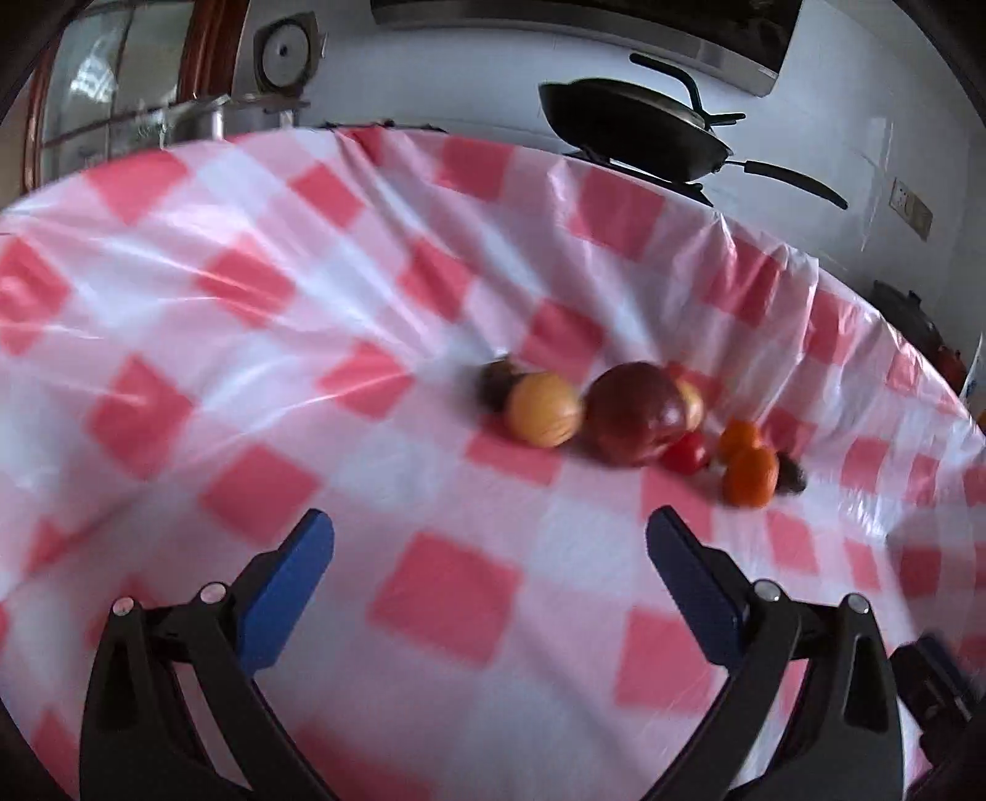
the yellow speckled fruit at pixel (542, 413) how wide
Answer:
4.6 centimetres
I'd like the distance from the camera to the large dark red fruit at pixel (635, 407).
Answer:
20.8 centimetres
So how far away from us is the black pan at pixel (638, 126) in this picture?
Answer:
35.2 centimetres
Where along the depth axis is the yellow speckled fruit at pixel (542, 413), counting from the camera?
Answer:
21.6 centimetres
